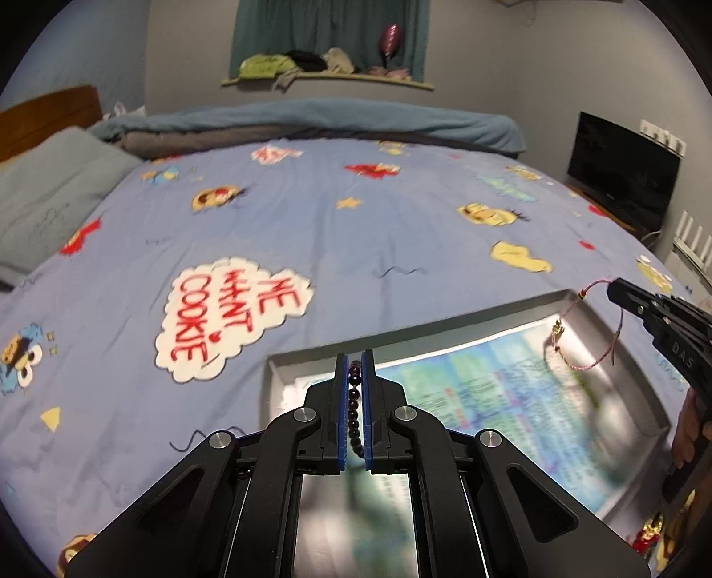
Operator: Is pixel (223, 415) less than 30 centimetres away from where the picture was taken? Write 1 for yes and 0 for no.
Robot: 1
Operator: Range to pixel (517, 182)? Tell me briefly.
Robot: Depth: 63.7 centimetres.
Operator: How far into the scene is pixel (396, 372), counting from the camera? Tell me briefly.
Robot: 19.5 centimetres.
